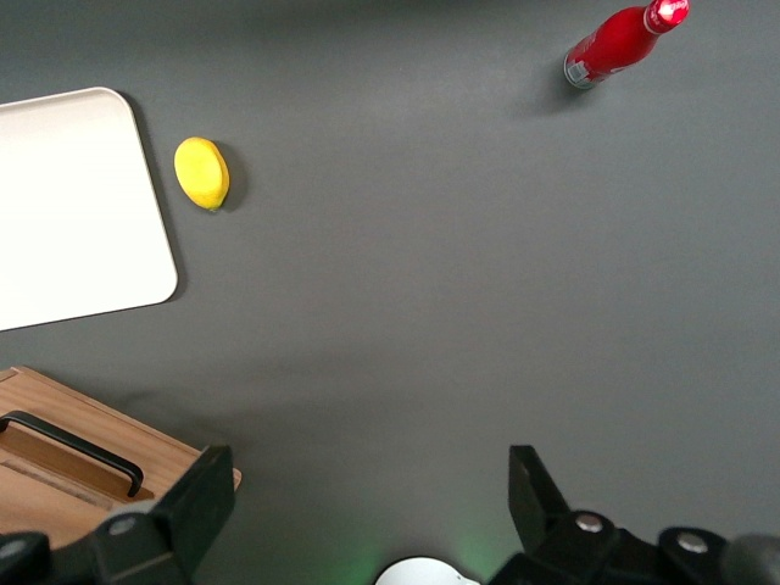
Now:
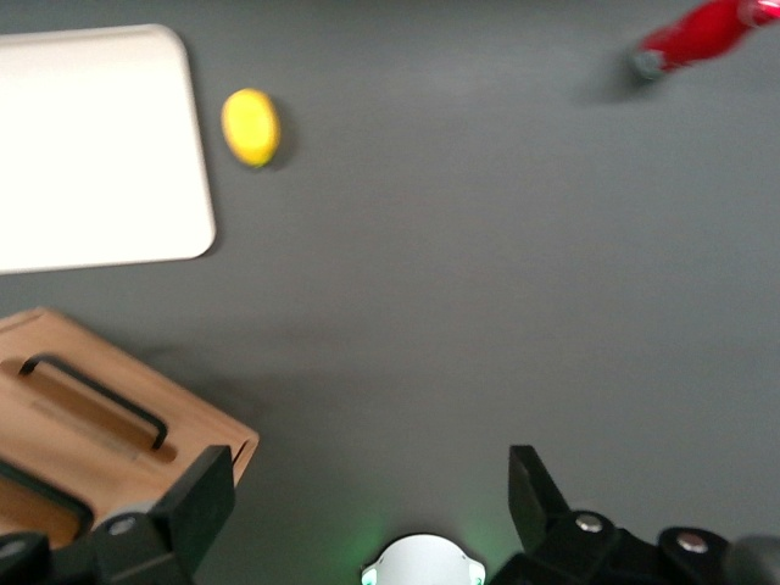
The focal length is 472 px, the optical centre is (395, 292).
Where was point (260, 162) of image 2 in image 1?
[214, 205]
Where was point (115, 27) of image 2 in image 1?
[64, 92]
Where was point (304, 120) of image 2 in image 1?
[252, 160]
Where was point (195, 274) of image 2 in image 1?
[163, 319]
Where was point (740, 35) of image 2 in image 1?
[650, 42]
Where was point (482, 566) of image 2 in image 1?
[477, 583]
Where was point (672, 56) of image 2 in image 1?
[593, 66]
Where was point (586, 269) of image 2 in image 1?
[545, 276]
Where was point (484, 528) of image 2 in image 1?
[477, 545]
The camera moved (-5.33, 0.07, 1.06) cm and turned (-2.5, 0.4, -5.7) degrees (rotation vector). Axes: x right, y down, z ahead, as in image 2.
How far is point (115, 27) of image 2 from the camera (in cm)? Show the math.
Match in image 1: (64, 92)
Lens distortion: small
Corrected for the turn = (64, 92) rotated by (2.5, -0.4, 5.7) degrees = (75, 33)
Shift in x = 75 - 115 = -40 px
Pixels from centre = 75 - 395 = -320 px
Depth = (focal length · move right - pixels from centre · move ahead) / shift = (472 · (-5.33) - (-320) · 1.06) / (-40) = (-2515.76 - (-339.2)) / (-40) = -2176.56 / (-40) = 54.4 cm
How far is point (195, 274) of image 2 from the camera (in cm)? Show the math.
Match in image 1: (163, 319)
Lens distortion: small
Corrected for the turn = (163, 319) rotated by (2.5, -0.4, 5.7) degrees = (158, 275)
Shift in x = 158 - 195 = -37 px
Pixels from centre = 158 - 395 = -237 px
Depth = (focal length · move right - pixels from centre · move ahead) / shift = (472 · (-5.33) - (-237) · 1.06) / (-37) = (-2515.76 - (-251.22)) / (-37) = -2264.54 / (-37) = 61.2 cm
